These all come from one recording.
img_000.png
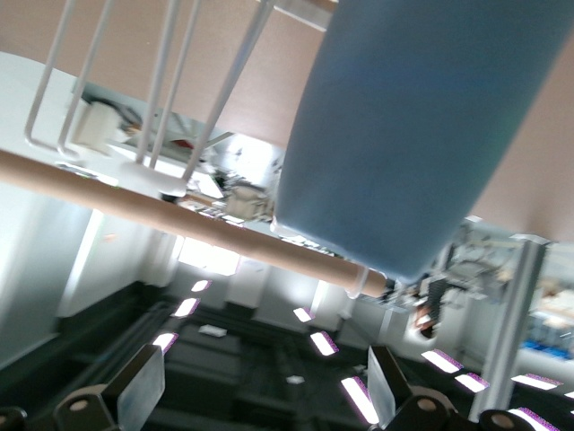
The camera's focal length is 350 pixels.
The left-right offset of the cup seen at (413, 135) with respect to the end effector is 2 inches right.
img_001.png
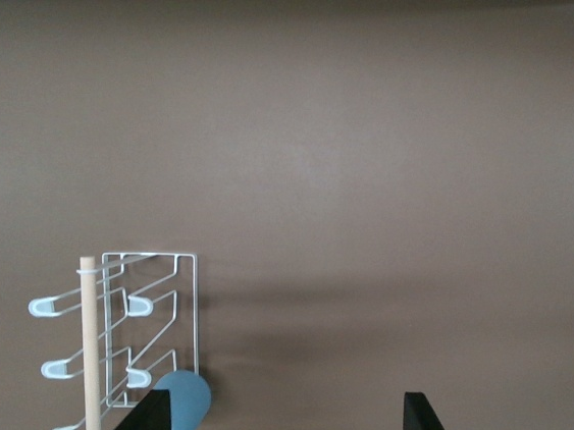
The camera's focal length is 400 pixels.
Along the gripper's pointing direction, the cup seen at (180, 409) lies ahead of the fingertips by 12 inches.
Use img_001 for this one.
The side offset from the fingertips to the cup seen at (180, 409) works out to 6 inches left.
